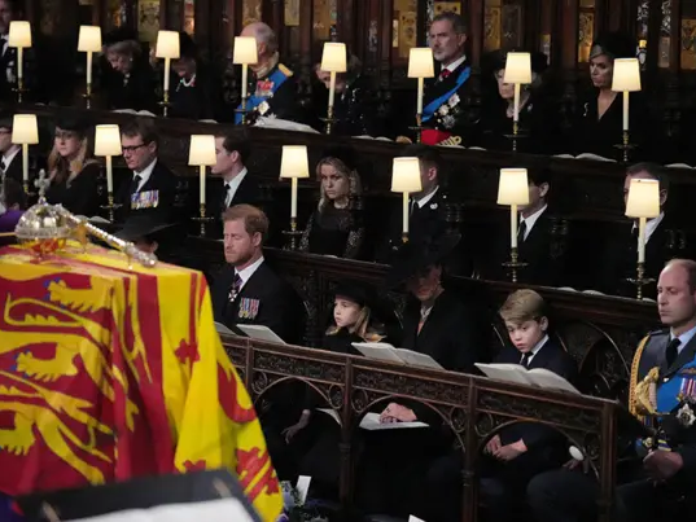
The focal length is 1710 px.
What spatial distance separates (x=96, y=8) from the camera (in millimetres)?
16896

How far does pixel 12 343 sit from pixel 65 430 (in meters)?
0.40

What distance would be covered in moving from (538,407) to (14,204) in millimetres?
2626

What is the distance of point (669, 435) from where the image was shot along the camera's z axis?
7.47 metres

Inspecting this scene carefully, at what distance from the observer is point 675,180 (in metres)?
10.3

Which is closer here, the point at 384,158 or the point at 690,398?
the point at 690,398

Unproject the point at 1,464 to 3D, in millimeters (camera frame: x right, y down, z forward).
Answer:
(-1091, 641, 5394)

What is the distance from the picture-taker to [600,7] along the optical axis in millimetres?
14017

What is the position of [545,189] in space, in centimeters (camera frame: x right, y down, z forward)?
(118, -43, 1029)

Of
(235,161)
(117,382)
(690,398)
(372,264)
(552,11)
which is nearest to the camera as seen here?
(117,382)

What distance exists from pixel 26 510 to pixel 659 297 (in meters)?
4.74

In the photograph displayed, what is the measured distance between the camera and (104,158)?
13094mm

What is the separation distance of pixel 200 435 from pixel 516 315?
302 cm

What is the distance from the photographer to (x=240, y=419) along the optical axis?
5.63 meters

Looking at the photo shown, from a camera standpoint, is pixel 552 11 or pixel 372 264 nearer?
pixel 372 264

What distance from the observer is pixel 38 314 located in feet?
17.8

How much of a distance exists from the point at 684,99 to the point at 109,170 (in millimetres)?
4484

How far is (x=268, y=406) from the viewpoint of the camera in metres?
8.57

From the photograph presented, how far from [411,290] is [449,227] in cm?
185

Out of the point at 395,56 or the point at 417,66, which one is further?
the point at 395,56

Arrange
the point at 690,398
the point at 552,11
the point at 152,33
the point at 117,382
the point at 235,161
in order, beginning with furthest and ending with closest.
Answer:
1. the point at 152,33
2. the point at 552,11
3. the point at 235,161
4. the point at 690,398
5. the point at 117,382

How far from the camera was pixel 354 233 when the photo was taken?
10.9 m

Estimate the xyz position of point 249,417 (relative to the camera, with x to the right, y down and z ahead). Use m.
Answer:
(-0.33, 0.52, 5.66)
